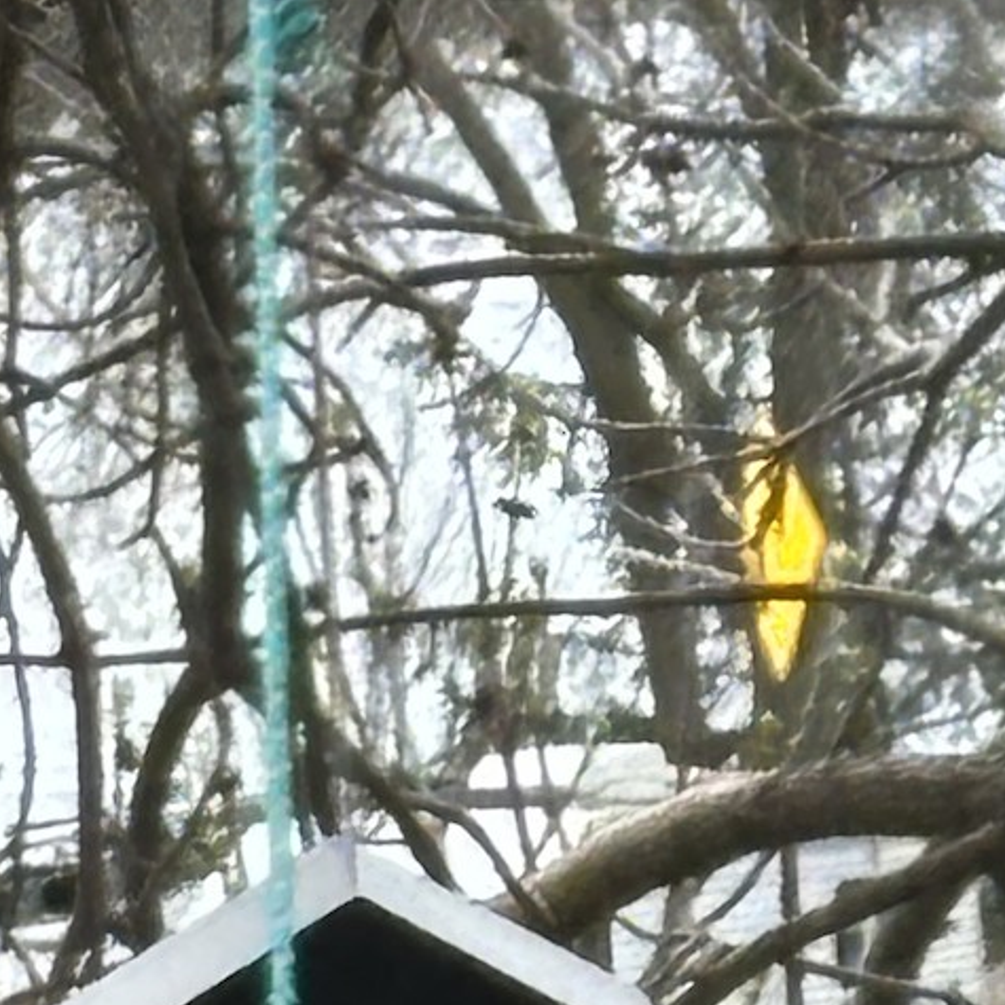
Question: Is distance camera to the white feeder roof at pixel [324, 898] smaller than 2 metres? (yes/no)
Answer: Yes.

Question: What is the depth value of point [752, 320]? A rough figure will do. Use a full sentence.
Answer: The range from the camera to point [752, 320] is 1.8 metres.

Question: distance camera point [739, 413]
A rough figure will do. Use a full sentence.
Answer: As far as I can tell, point [739, 413] is 1.8 metres from the camera.

